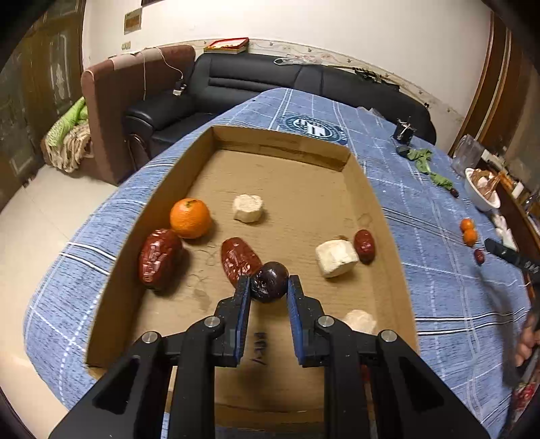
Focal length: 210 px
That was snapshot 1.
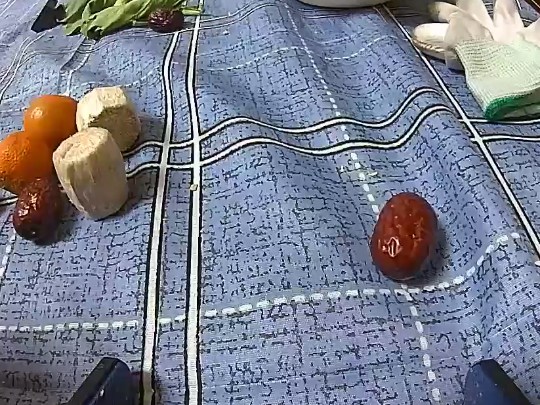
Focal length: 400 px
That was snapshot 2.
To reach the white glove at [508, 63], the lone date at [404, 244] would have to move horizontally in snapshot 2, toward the right.
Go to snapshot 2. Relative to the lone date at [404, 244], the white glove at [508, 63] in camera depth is farther.
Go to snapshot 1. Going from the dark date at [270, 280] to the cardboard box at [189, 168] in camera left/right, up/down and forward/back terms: 88 mm left, 95 mm up and 96 mm forward.
